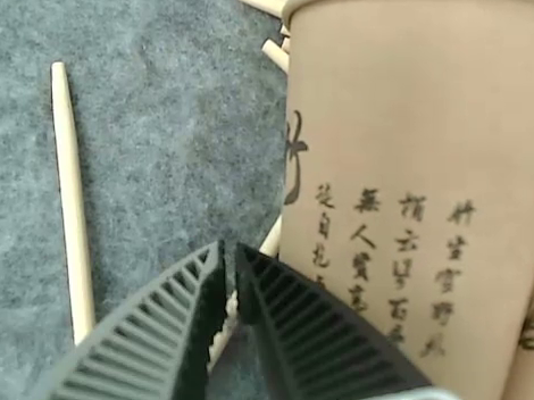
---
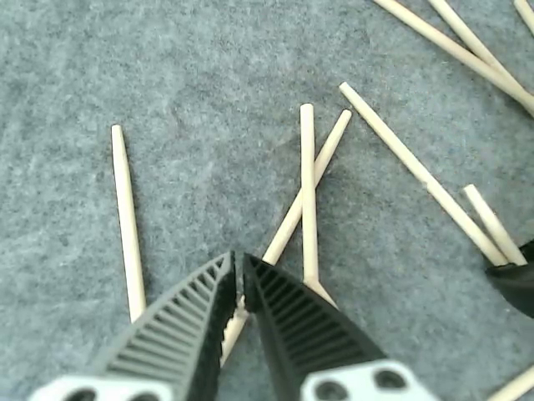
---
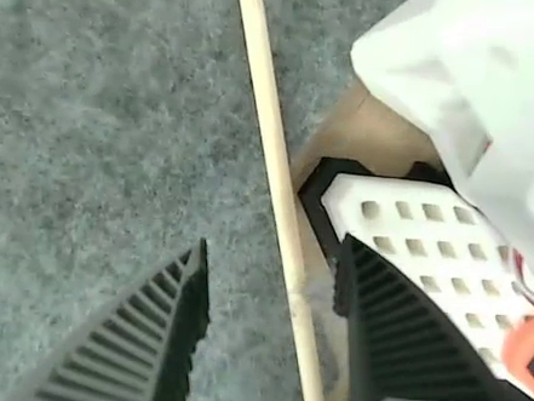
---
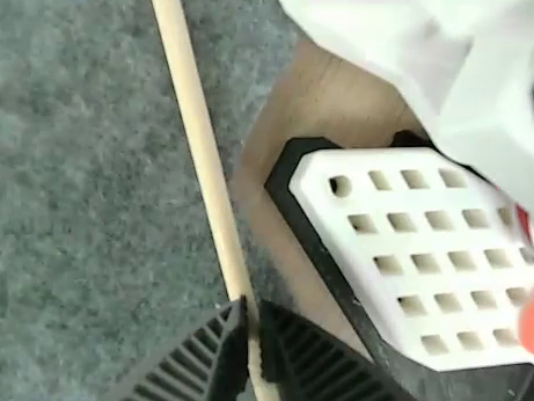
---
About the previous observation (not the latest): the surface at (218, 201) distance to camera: 131 mm
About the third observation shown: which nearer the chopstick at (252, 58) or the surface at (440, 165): The chopstick at (252, 58)
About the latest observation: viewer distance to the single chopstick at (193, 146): 102 mm
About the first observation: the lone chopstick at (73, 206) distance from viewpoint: 159 mm
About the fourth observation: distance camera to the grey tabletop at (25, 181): 104 mm
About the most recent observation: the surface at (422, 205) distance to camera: 108 mm
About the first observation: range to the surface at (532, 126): 107 mm
